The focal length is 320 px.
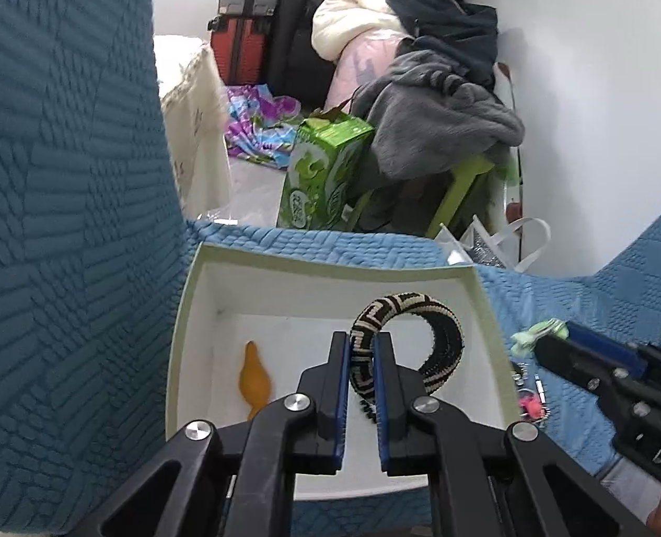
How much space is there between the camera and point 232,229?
0.387m

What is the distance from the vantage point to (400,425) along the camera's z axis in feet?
0.236

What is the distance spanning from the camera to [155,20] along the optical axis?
1.320m

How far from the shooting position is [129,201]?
0.223 metres

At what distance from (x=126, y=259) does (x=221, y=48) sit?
1333 millimetres

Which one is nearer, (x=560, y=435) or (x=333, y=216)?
(x=560, y=435)

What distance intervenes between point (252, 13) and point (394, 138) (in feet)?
3.135

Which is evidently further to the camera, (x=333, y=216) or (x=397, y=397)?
(x=333, y=216)

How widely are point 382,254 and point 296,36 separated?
3.678ft

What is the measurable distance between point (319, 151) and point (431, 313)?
0.629 metres

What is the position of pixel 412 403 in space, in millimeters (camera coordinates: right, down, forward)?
(21, 35, 77)

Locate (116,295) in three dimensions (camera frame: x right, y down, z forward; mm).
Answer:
(-167, 22, 210)

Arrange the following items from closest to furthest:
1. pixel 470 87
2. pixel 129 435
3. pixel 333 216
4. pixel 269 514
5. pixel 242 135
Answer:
pixel 269 514, pixel 129 435, pixel 470 87, pixel 333 216, pixel 242 135

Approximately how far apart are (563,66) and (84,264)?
3.393 ft

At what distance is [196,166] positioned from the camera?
61.3cm

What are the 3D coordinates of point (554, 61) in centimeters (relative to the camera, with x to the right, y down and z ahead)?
(61.2, -58.2, 59.3)

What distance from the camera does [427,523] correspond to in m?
0.223

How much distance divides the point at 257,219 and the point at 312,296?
2.395ft

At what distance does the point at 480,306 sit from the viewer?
259mm

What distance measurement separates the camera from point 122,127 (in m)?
0.189

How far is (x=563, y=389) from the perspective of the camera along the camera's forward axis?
34.0cm

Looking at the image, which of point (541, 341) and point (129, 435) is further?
point (129, 435)

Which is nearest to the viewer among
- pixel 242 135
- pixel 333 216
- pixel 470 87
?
pixel 470 87
